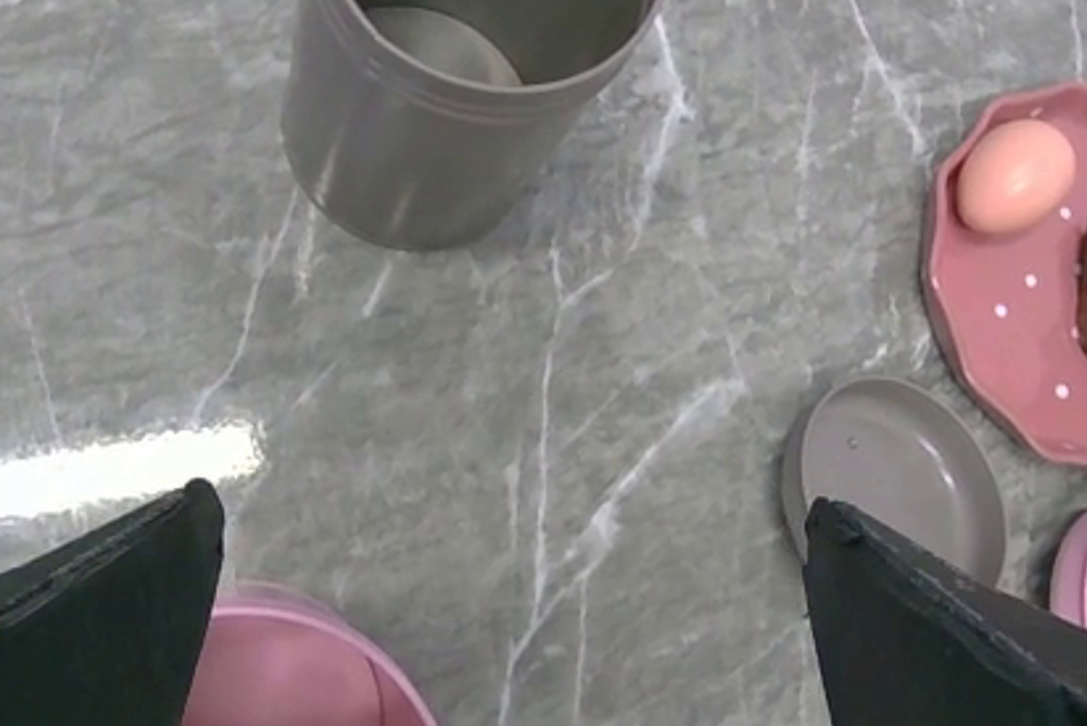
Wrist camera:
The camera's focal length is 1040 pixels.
- How wide does the peach egg at (x=1019, y=170) measure?
- 5.8 centimetres
- So how far is the peach egg at (x=1019, y=170) from the pink dotted plate at (x=995, y=294)?
- 6.2 centimetres
